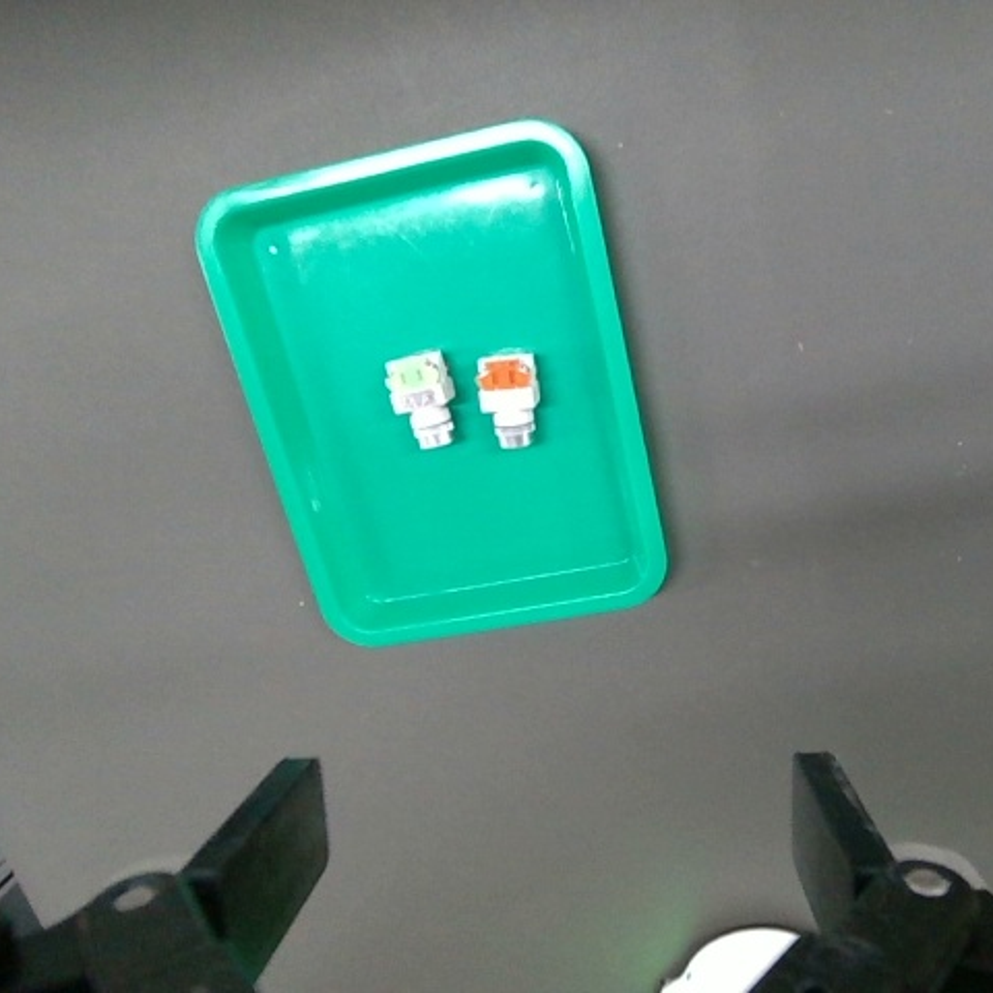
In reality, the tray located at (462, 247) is 26.4 centimetres wide.
